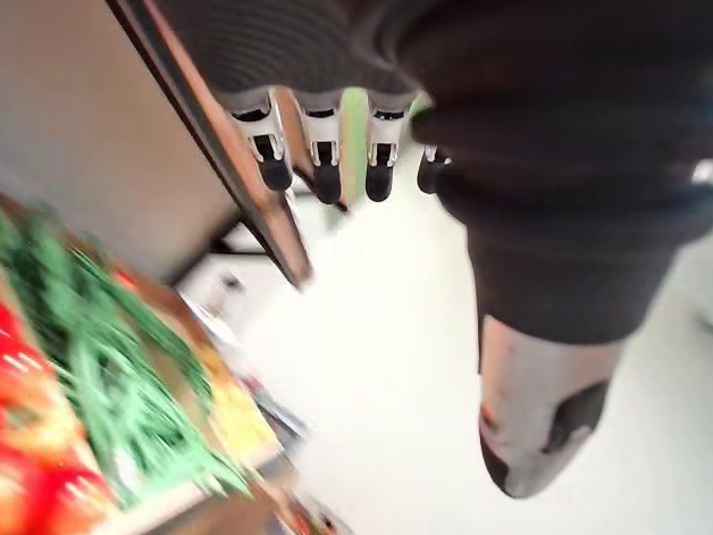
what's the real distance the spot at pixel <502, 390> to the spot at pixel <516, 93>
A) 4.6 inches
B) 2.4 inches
B
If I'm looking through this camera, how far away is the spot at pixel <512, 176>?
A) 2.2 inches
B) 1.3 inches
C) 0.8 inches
A
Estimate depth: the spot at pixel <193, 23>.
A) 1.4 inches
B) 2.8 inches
B
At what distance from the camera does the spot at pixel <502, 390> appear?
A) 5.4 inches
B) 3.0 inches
B
